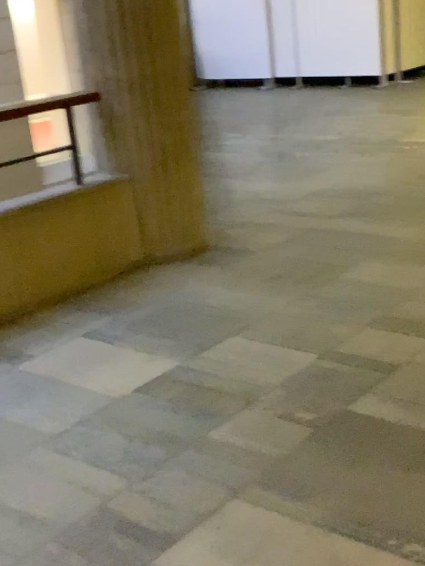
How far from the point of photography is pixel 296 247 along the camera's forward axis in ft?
15.4

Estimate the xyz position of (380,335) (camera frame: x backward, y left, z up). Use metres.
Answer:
(-3.53, -0.66, -0.21)

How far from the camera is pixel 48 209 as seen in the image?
14.1 ft

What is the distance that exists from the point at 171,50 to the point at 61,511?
270 centimetres

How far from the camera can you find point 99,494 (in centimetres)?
264

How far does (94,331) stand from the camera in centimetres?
392

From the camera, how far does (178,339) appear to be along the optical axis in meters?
3.73

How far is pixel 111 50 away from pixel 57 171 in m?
0.69

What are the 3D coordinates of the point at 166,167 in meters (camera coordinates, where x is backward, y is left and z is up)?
(-4.68, 0.24, 0.61)

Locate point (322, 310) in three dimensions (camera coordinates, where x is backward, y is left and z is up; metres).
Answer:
(-3.85, -0.47, -0.12)

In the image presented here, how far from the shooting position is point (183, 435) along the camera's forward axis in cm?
293

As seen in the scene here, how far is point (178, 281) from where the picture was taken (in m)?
4.42

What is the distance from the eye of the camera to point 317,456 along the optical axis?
2.71 metres

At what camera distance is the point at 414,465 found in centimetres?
260
